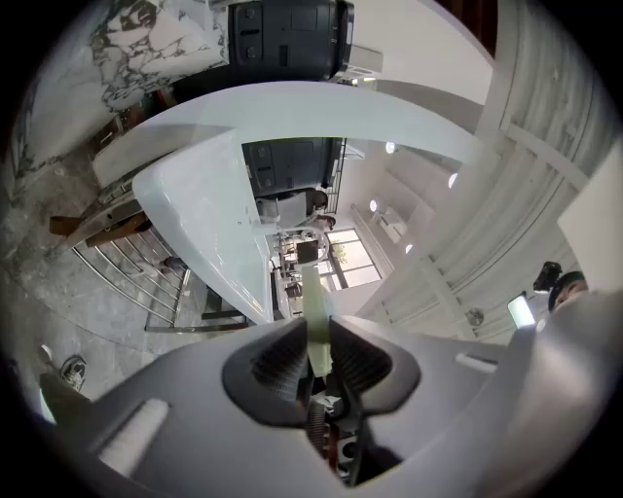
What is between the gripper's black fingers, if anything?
A pale green strip-like object
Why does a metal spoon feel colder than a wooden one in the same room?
Metal conducts heat away from your hand faster than wood does.
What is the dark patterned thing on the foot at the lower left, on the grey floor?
A shoe
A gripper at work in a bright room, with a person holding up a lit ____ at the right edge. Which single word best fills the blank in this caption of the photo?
Phone
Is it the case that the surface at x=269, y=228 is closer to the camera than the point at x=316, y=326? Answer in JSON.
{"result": false}
